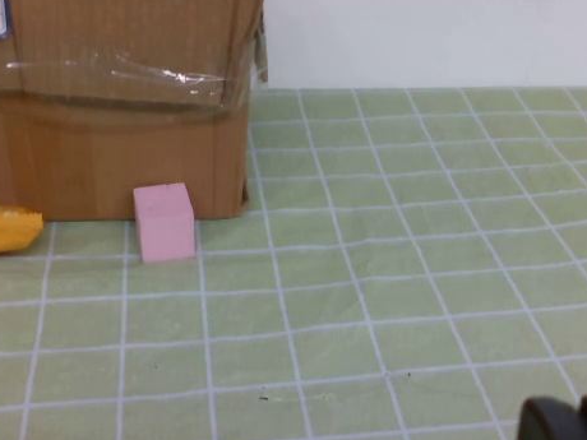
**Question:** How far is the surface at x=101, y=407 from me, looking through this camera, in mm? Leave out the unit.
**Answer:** 426

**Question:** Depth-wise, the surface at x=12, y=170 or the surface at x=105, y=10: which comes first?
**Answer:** surface at x=105, y=10

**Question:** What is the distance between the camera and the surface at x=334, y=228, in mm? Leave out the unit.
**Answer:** 572

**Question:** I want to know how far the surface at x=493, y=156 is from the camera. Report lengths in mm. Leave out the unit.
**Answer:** 669

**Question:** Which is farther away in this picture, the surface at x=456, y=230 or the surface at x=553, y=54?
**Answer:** surface at x=553, y=54

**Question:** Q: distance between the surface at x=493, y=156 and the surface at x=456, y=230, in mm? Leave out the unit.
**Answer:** 114

